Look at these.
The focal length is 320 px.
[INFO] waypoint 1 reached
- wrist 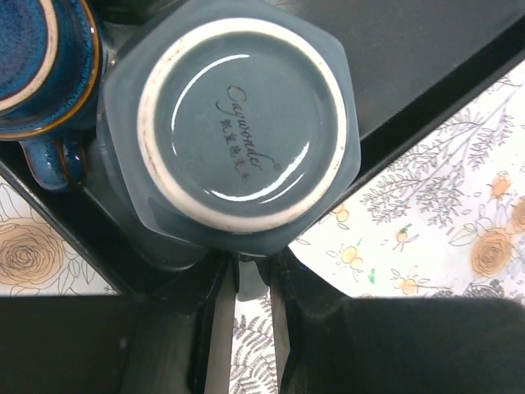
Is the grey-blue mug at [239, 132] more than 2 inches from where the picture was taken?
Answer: Yes.
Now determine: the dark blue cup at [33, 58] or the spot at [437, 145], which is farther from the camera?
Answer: The spot at [437, 145].
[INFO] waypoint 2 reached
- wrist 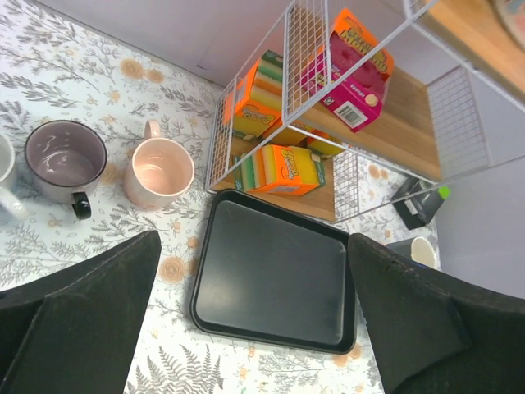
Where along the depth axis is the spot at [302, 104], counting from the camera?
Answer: 13.8 inches.
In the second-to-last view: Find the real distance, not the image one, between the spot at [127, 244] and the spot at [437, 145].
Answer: 8.4 inches.
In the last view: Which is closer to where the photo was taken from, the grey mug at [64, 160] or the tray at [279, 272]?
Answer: The grey mug.
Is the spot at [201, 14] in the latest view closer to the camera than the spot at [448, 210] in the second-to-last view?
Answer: No.
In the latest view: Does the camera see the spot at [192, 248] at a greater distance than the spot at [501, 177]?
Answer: No.
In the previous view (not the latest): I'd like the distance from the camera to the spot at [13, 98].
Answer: 3.6 inches.
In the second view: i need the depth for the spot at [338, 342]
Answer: 24.4 inches.
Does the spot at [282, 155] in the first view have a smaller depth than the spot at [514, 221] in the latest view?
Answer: Yes.
